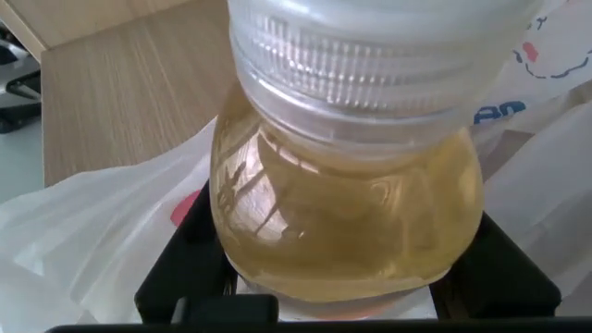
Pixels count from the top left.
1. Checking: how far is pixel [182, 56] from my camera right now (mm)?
It's 338 mm away.
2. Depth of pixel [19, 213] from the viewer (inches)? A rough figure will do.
Looks like 9 in.
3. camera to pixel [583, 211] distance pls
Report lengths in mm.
The camera is 182 mm from pixel [583, 211].
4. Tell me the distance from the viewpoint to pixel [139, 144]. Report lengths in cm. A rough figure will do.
26 cm.
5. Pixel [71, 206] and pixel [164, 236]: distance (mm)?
Straight line: 81 mm.
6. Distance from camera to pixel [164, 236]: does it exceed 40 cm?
no
